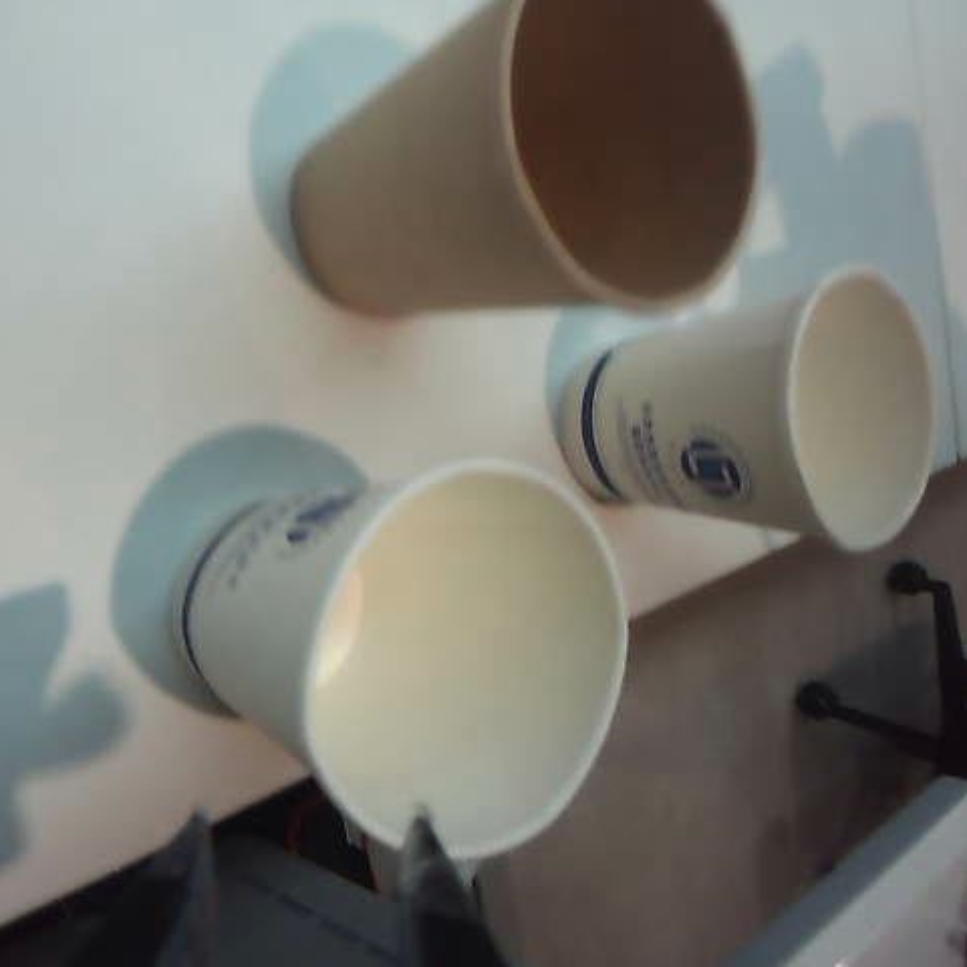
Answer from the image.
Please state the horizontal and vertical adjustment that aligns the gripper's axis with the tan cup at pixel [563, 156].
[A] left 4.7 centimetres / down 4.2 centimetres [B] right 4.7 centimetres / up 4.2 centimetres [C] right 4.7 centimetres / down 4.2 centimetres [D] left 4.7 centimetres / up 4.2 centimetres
[B]
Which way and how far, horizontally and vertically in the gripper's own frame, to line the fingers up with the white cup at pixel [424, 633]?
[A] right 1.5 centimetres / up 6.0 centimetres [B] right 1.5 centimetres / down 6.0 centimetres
[B]
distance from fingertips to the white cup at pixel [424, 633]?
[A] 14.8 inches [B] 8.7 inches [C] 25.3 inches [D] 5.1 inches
[D]
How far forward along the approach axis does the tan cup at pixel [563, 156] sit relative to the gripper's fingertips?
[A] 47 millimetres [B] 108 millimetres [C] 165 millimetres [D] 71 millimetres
[C]
